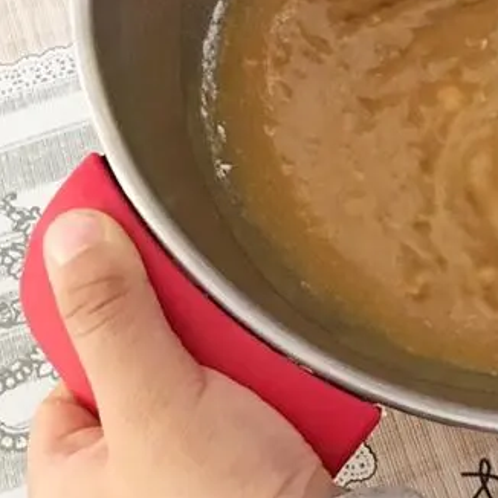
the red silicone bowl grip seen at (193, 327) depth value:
52.3 cm
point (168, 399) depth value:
51.1 cm
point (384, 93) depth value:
61.0 cm
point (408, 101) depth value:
60.8 cm
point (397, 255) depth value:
58.2 cm
